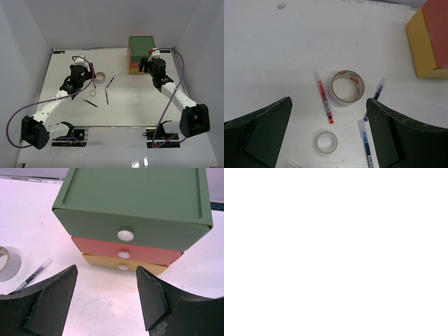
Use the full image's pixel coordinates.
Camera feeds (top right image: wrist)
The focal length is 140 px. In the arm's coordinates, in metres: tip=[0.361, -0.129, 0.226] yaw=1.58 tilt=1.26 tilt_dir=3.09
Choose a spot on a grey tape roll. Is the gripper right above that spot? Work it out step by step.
Grey tape roll: pixel (347, 87)
Where the gripper would land: (316, 121)
Gap right in the picture ≈ 0.079 m
Gap up in the picture ≈ 0.091 m
Picture right, in the arm's axes = (cos(yaw), sin(yaw)) = (cos(1.58), sin(1.58)) = (-0.009, 1.000)
Picture up, in the arm's axes = (-sin(yaw), cos(yaw)) = (-1.000, -0.009)
Move = gap right × picture right + gap up × picture up = 0.079 × (-0.009, 1.000) + 0.091 × (-1.000, -0.009) = (-0.092, 0.078) m
Goal = tip + move = (0.361, -0.129) + (-0.092, 0.078) = (0.269, -0.051) m
Length of the move = √((-0.092)² + 0.078²) = 0.121 m
Lined up (within 0.02 m)? 0.121 ≥ 0.02, so no
